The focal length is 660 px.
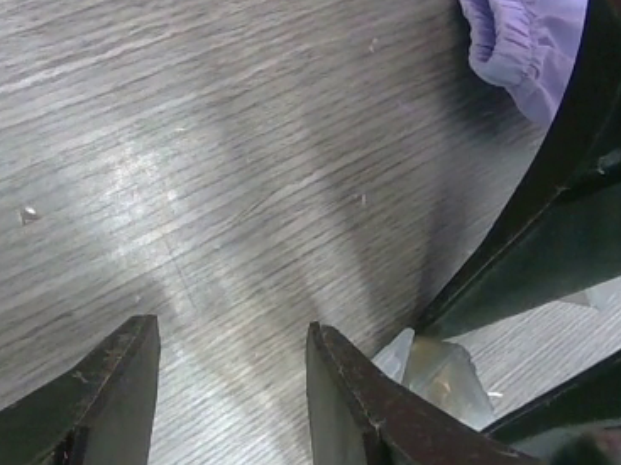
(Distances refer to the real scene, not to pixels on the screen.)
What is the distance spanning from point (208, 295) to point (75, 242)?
1.59 inches

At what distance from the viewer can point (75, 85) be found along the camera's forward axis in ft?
0.514

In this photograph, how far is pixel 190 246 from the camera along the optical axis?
6.98 inches

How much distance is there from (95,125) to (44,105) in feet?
0.043

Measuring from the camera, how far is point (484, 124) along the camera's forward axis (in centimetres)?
24.3

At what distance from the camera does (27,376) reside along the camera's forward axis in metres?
0.153

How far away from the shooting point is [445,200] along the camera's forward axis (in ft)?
0.766

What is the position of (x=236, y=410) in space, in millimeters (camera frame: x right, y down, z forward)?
(-22, 51, 188)

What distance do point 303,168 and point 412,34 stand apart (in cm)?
6.1

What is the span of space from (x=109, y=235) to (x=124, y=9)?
0.186ft

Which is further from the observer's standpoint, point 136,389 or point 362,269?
point 362,269

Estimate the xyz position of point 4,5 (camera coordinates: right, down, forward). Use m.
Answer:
(-0.070, -0.052, 0.146)

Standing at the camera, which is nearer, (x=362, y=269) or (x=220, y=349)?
(x=220, y=349)

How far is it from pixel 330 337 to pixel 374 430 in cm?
4.6

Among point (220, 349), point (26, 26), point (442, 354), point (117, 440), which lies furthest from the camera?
point (442, 354)

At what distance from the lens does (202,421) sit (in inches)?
7.16

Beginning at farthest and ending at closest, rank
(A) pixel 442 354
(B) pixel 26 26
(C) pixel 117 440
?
(A) pixel 442 354, (B) pixel 26 26, (C) pixel 117 440

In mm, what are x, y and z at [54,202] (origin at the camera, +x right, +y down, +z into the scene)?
(-62, -7, 155)

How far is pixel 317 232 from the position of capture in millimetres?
202

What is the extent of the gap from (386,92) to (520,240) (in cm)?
6.3

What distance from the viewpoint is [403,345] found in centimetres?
21.5

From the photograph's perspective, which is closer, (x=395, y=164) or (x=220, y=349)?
(x=220, y=349)

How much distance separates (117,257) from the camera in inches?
6.50
